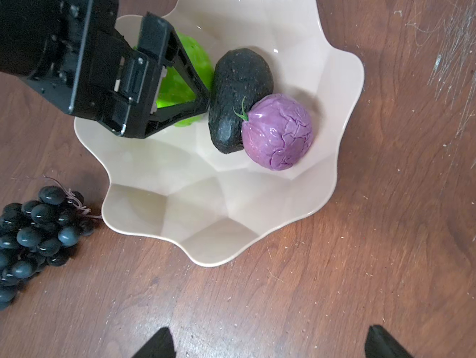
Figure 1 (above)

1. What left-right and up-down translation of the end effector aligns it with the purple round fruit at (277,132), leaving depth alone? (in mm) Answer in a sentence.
Move 7 mm right and 45 mm up to align with the purple round fruit at (277,132).
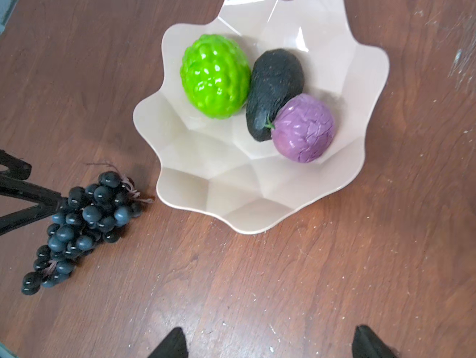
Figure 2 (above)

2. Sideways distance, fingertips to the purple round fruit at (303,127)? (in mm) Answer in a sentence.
It's 32 mm right.
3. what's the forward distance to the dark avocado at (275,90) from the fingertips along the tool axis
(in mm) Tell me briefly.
Close to 203 mm.
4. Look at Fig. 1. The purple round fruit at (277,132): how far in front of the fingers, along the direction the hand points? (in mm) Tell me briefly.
Roughly 137 mm.
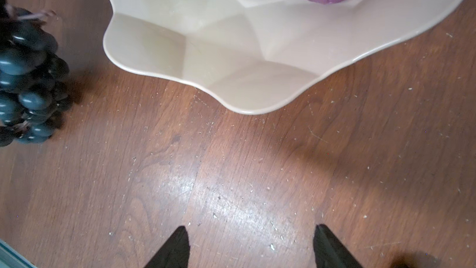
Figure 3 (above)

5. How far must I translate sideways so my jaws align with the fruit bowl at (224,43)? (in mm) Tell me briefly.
20 mm left, approximately.
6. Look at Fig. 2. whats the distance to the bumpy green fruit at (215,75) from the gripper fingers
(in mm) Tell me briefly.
Estimated at 224 mm.
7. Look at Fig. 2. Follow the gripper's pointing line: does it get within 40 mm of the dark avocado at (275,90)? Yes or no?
No
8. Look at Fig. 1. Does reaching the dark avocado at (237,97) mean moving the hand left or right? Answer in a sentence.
The answer is left.
